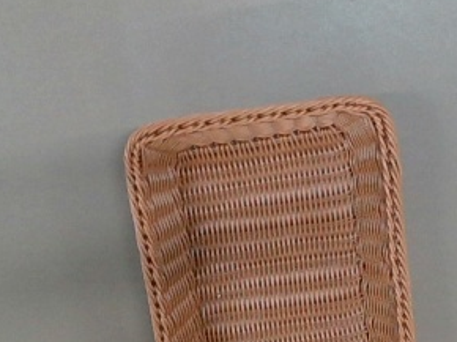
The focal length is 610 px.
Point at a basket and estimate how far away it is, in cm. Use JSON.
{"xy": [270, 227], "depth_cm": 61.6}
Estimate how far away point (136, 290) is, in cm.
63.4
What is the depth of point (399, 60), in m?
0.586
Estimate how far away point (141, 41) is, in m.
0.588
